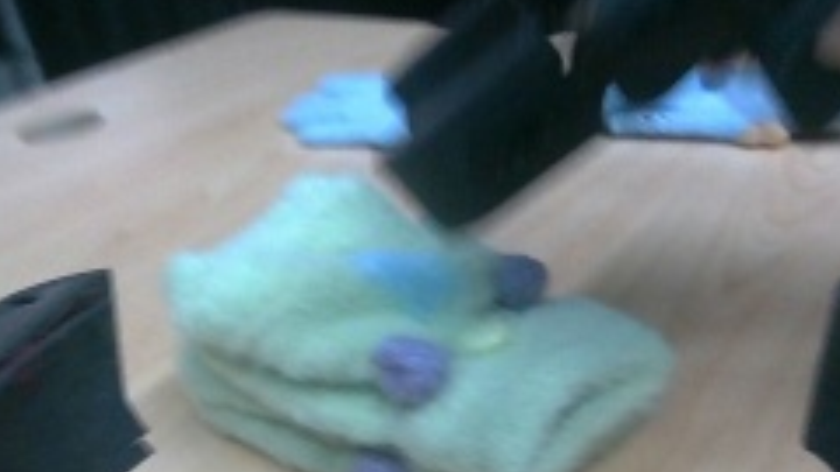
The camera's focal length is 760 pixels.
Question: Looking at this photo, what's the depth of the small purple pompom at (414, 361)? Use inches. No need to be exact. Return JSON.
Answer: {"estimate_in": 6}

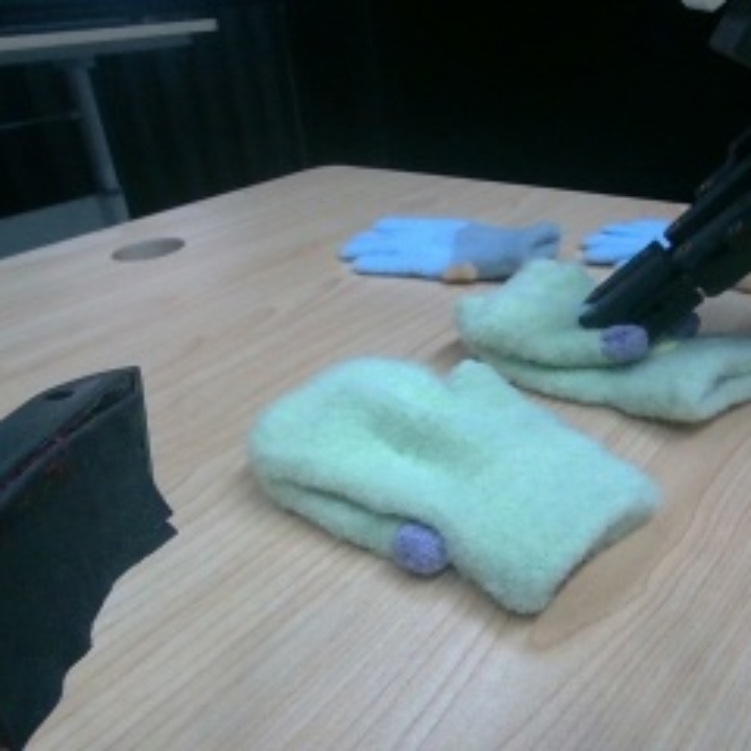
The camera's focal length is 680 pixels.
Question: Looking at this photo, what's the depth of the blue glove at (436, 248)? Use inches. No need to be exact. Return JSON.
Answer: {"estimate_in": 15}

